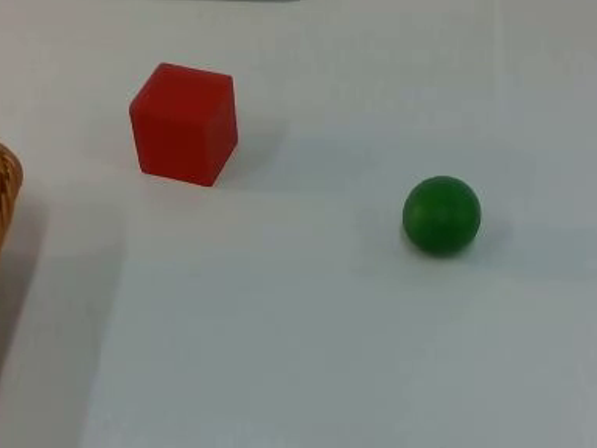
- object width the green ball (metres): 0.042
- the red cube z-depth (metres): 0.549
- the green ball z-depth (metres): 0.513
